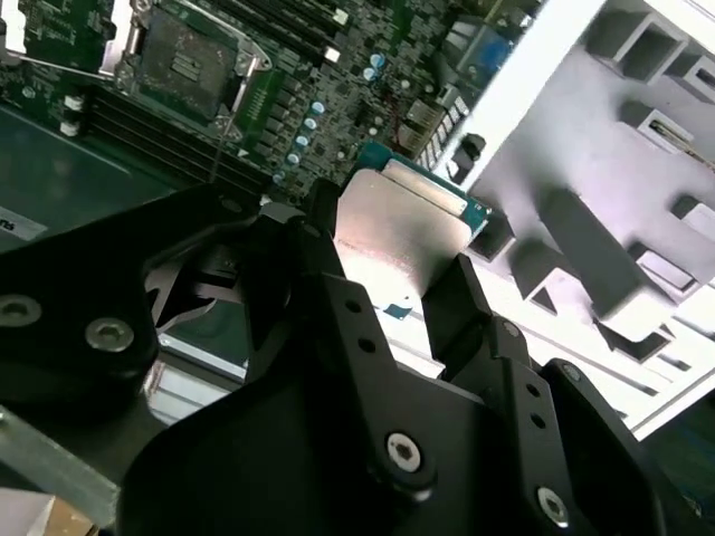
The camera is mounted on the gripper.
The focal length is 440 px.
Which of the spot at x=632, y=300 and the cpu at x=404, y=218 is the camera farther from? the spot at x=632, y=300
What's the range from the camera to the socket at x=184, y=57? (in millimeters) 298 millimeters
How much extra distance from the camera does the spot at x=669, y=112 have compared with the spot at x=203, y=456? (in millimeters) 248 millimeters
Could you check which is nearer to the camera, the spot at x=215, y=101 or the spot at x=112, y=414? the spot at x=112, y=414
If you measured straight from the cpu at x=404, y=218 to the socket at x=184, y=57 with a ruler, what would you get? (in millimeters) 241 millimeters
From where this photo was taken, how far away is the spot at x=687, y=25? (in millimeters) 277 millimeters
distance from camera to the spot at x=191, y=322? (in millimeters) 244 millimeters
